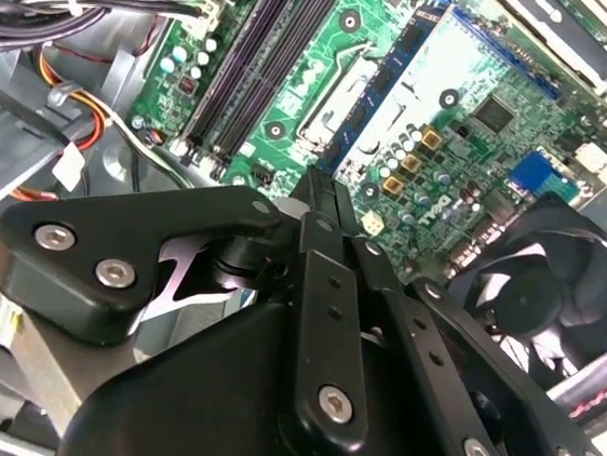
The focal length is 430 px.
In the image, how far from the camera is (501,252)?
25.1cm

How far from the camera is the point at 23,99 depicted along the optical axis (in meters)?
0.230

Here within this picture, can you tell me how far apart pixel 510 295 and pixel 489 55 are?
0.135 meters

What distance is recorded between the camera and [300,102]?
256 mm

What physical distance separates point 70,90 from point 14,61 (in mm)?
31

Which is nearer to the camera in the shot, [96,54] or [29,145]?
[29,145]

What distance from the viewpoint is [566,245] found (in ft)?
0.702

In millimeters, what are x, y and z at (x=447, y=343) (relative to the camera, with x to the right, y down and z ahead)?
(37, 29, 110)

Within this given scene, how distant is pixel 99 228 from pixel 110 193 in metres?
0.240

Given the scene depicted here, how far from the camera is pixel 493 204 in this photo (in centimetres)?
28.8

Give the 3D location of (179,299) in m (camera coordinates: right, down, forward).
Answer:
(-0.030, 0.017, 0.102)

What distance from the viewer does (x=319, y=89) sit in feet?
0.827

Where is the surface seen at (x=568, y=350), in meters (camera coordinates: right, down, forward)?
(0.115, 0.053, 0.188)

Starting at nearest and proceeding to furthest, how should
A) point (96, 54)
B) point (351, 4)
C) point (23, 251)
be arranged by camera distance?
1. point (23, 251)
2. point (351, 4)
3. point (96, 54)

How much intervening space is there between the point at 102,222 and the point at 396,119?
0.689ft

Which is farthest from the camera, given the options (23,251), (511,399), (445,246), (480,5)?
(445,246)

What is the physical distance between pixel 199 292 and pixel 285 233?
28mm

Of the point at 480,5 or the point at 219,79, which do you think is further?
the point at 219,79

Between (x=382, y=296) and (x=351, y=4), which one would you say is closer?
(x=382, y=296)

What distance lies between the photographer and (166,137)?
26.6 cm

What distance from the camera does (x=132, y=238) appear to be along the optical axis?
8.1 centimetres

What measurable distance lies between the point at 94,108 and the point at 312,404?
0.754ft

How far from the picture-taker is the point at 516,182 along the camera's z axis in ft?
0.925
